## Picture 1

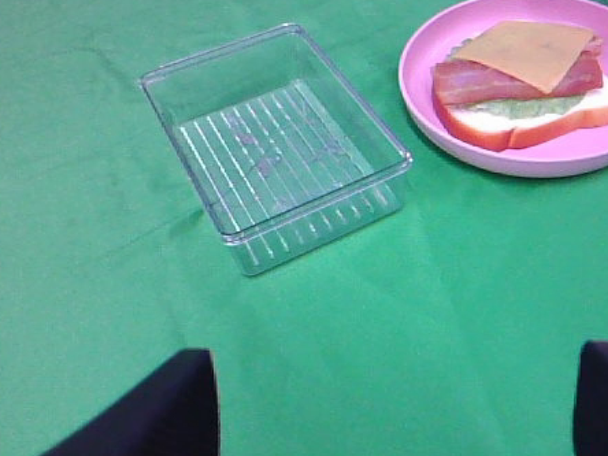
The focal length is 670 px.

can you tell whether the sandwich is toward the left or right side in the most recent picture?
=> Right
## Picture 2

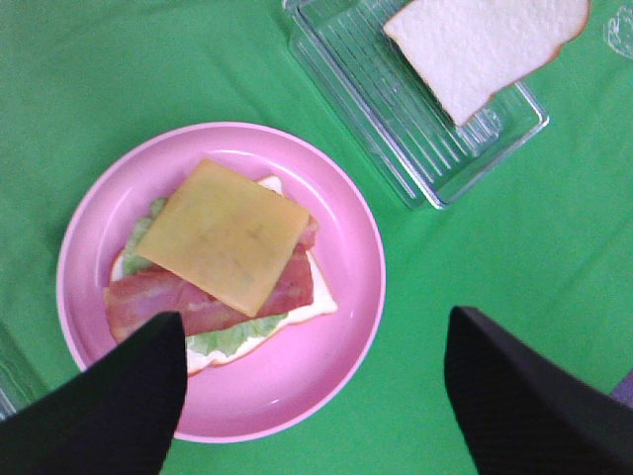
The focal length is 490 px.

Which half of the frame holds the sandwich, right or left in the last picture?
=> Left
